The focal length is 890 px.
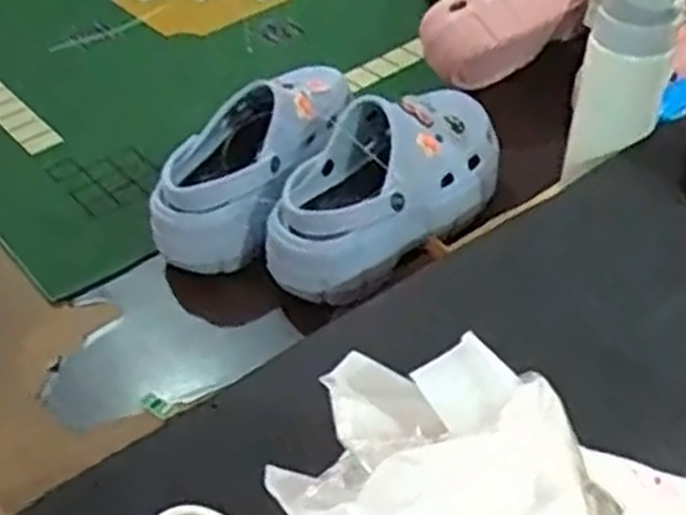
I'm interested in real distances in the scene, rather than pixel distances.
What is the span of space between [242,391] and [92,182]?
1.258 ft

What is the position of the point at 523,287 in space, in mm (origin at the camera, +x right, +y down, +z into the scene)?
(112, 19, 555)

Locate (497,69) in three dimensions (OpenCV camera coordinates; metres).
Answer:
(0.165, -0.201, 0.956)

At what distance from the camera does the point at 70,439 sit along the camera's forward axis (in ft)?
2.187

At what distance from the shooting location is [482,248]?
0.578 metres

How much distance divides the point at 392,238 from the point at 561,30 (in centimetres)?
39.4

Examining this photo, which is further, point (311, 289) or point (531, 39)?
point (531, 39)

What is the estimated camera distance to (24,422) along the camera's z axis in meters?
0.669

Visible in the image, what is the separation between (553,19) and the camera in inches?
36.23

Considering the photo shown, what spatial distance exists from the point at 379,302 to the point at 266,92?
28.0 centimetres

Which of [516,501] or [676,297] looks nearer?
[516,501]

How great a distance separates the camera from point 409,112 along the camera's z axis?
77.4 centimetres

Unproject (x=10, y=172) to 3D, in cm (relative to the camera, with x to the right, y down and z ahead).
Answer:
(-33.2, -8.5, 88.5)

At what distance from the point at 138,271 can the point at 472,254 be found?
13.08 inches

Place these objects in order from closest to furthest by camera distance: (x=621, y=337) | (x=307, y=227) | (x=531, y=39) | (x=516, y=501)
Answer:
1. (x=516, y=501)
2. (x=621, y=337)
3. (x=307, y=227)
4. (x=531, y=39)

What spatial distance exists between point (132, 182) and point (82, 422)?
0.287 m

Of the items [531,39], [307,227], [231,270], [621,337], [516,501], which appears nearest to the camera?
[516,501]

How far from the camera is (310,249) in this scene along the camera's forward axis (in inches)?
27.71

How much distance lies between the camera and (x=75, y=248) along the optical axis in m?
0.873

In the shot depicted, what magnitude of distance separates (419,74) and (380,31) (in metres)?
0.131

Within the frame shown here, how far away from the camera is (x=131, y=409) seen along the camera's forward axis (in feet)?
2.168

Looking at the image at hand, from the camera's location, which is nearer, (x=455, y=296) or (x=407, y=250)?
(x=455, y=296)

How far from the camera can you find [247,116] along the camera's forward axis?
31.34 inches
